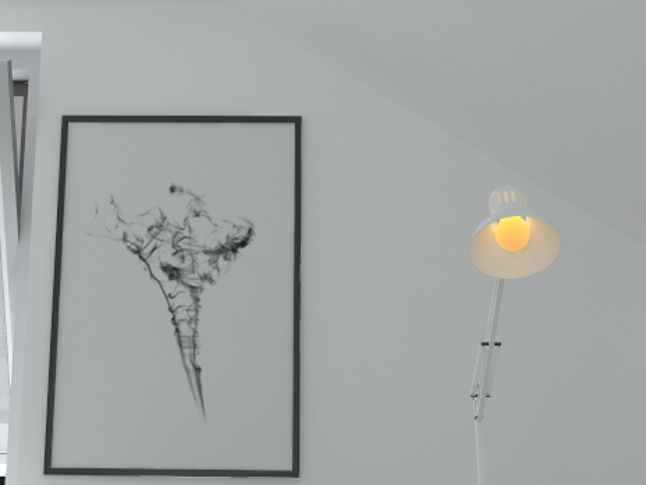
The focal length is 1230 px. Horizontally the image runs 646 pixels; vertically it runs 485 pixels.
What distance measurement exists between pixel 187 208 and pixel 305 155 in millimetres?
387

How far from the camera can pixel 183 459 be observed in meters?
3.44

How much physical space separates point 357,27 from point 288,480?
127cm

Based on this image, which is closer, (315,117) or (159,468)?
(159,468)

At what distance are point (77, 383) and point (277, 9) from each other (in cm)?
123

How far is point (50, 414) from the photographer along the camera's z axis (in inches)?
136

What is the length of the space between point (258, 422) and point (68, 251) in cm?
75

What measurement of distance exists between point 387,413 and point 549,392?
1.51 feet

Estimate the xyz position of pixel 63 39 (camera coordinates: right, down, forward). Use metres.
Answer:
(-0.80, -0.62, 3.78)

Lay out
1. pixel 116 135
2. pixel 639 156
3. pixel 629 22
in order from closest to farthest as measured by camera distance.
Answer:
pixel 629 22 < pixel 639 156 < pixel 116 135

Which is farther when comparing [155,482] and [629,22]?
[155,482]

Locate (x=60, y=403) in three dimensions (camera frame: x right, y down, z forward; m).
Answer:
(-0.75, 0.46, 3.48)

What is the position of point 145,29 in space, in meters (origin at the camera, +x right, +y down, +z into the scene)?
(-0.54, -0.65, 3.79)

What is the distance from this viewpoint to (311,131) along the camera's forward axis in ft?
12.2

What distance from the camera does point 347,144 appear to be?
3.71 meters

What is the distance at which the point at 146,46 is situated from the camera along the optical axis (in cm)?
377

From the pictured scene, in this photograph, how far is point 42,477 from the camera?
343cm

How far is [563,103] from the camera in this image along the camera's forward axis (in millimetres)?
3140

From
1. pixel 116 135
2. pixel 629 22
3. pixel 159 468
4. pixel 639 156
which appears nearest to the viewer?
pixel 629 22

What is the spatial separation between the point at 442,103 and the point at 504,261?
166 cm

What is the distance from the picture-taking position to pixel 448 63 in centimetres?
330

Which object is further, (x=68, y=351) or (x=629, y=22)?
(x=68, y=351)

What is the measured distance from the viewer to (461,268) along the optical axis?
3.61 meters
